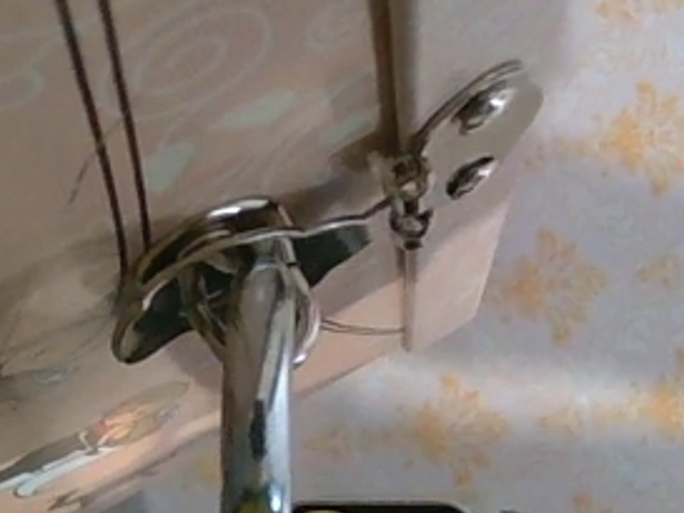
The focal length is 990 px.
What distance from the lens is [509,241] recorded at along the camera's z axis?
537mm

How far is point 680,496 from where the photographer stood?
0.540 m

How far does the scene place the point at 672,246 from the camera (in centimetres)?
53.5

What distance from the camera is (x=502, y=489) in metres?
0.543
